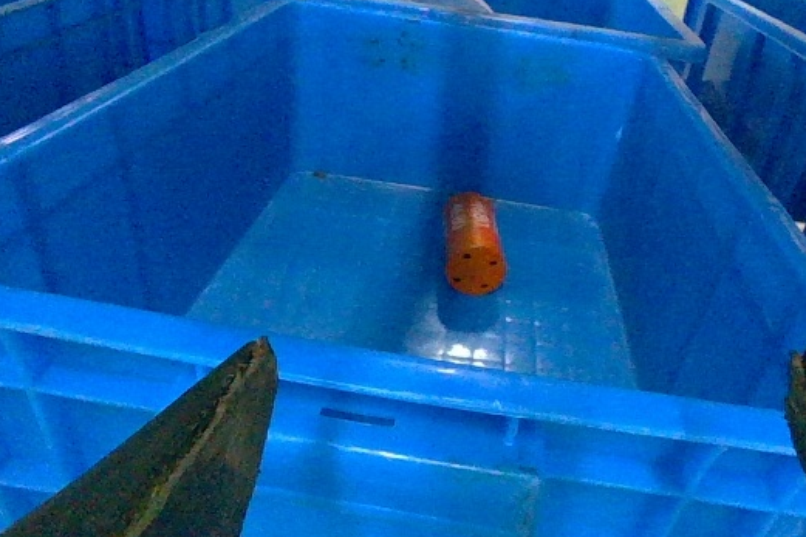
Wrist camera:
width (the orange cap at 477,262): 40 mm
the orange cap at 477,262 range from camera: 455 mm
